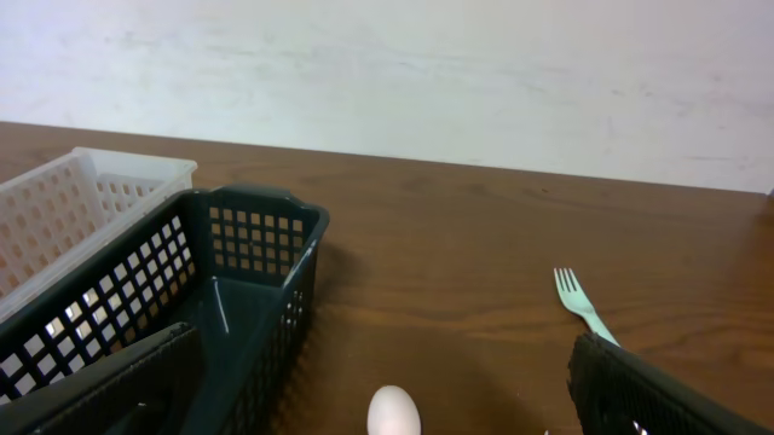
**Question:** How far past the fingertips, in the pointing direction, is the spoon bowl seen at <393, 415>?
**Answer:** approx. 4.1 in

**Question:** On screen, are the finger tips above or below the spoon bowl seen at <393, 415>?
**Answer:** above

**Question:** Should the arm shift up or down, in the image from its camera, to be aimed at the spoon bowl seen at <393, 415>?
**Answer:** down

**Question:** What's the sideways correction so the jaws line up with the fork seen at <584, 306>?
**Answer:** right 7.2 in

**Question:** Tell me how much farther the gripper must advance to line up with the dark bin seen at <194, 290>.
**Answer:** approx. 8.2 in

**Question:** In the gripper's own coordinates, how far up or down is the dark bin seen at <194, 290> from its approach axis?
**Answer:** down 5.0 in

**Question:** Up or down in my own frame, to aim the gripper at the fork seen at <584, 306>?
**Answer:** down

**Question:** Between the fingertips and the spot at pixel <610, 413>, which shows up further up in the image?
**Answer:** the fingertips

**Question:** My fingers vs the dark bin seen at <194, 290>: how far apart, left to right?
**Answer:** left 6.5 in

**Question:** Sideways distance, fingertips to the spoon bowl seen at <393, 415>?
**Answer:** right 0.2 in

